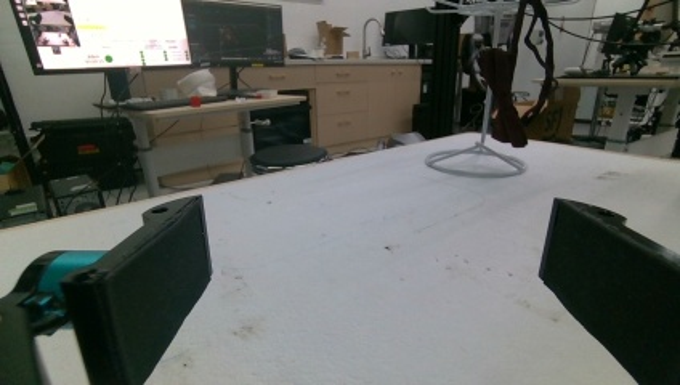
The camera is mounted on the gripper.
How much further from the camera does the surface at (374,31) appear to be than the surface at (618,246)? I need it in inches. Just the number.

132.1

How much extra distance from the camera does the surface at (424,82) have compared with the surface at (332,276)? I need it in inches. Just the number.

128.6

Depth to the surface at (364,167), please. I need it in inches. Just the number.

19.6

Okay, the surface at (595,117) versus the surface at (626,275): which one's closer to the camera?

surface at (626,275)

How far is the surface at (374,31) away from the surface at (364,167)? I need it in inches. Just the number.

131.0

